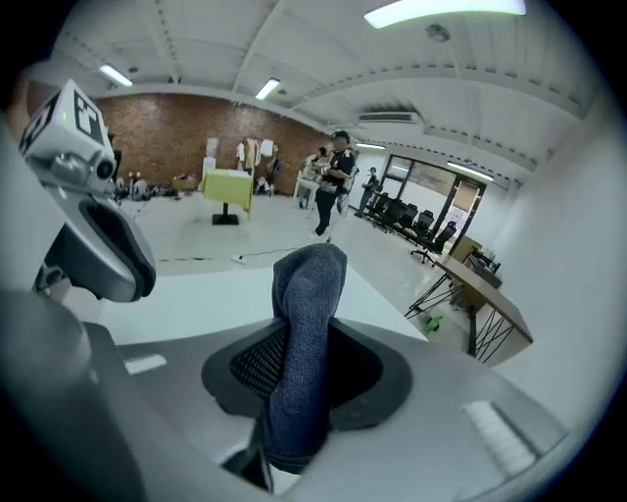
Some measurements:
What's the 3D distance pixel (191, 309) to pixel (289, 129)? In m, please. Reply in plain English.
Answer:
The actual distance between pixel (191, 309) and pixel (289, 129) is close to 4.99 metres.
Could you estimate how far pixel (383, 284) is from the camera? In m, please. Reply in plain English.
Answer:
By my estimate, pixel (383, 284) is 1.82 metres from the camera.
What's the straight distance from pixel (331, 200) over to pixel (383, 284)? In m, please. Reply in plain English.
Answer:
distance from pixel (331, 200) to pixel (383, 284) is roughly 1.38 metres
Pixel (231, 160) is how far from pixel (263, 237)? In m, please. Reply in plain English.
Answer:
A straight line from pixel (263, 237) to pixel (231, 160) would be 2.96 metres long.
What's the distance from my viewpoint to pixel (289, 129)? In m, please. Reply in plain English.
Answer:
The camera sees pixel (289, 129) at a depth of 3.69 metres.
